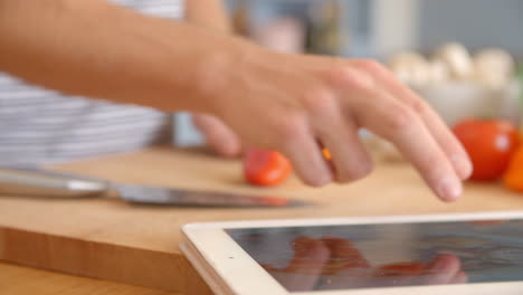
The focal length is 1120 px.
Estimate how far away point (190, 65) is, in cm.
73.7
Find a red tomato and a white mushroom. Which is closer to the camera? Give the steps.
Red tomato: pixel (266, 168), depth ≈ 88.8 cm
White mushroom: pixel (456, 60), depth ≈ 115.0 cm
Depths: 88.8 < 115.0
Answer: red tomato
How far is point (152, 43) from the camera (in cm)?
74.7
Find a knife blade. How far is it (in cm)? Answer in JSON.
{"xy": [196, 198], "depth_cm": 78.9}
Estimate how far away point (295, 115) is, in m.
0.714
